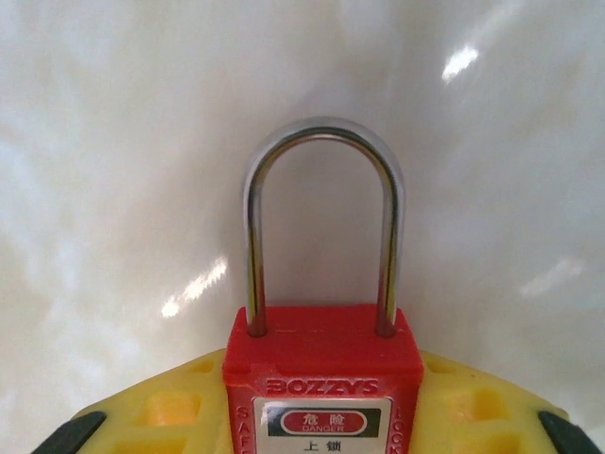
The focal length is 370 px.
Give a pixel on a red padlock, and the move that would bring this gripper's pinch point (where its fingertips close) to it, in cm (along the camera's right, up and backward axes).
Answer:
(321,342), offset (0.3, 1.3, 1.9)

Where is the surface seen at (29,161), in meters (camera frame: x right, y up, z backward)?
(-0.066, 0.017, -0.089)

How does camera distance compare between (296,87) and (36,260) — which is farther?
(36,260)

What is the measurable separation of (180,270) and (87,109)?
0.042 m

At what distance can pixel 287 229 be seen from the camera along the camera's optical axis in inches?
3.37

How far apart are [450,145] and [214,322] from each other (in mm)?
72

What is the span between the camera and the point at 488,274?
0.083m

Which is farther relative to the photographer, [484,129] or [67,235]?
[67,235]

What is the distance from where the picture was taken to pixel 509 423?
0.059 meters

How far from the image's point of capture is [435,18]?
0.066 meters

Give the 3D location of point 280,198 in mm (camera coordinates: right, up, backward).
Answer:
(-5, 7, -83)

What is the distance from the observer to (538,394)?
0.092 meters

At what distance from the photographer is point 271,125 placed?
0.077m

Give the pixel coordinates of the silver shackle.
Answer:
(321, 142)

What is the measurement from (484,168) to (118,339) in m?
0.105

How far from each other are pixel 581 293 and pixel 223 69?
0.091 metres

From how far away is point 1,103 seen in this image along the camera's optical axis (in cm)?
8.4

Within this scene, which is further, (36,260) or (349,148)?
(36,260)

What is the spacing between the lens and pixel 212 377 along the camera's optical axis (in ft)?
0.247
